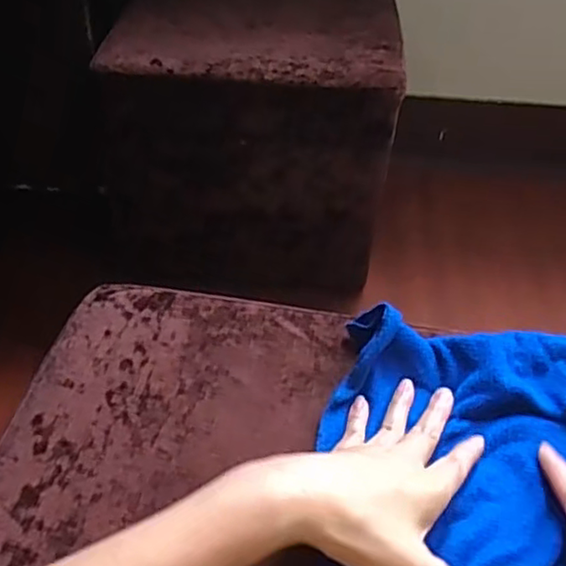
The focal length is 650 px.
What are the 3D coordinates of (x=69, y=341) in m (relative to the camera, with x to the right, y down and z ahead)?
(-0.163, 0.045, 0.493)

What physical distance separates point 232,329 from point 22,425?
0.540 feet

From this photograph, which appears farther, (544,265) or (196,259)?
(544,265)

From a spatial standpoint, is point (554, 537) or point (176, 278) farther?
point (176, 278)

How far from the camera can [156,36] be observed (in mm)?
863

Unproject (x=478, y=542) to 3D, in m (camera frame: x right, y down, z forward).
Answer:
(0.114, 0.152, 0.388)

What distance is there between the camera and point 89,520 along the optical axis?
38.7 cm

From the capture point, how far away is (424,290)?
1.049 metres

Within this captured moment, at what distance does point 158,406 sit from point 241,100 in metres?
0.492

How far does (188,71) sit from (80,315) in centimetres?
40.5

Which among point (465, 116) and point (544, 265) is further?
point (465, 116)

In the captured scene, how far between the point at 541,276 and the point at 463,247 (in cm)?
13.2

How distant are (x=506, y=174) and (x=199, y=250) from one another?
718 mm

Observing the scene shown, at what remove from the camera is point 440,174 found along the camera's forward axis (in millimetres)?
1243

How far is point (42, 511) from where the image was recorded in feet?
1.272

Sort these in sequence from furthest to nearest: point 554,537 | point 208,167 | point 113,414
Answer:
point 208,167 > point 113,414 > point 554,537

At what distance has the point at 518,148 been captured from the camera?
1.337 metres

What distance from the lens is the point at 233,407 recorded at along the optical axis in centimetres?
45.4

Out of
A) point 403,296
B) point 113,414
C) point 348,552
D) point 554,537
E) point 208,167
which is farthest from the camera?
point 403,296

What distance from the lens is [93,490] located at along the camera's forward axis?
401 mm

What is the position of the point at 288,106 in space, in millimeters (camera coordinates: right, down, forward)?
(7, -226, 828)

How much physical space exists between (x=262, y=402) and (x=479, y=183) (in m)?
0.950

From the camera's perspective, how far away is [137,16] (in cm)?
91.0
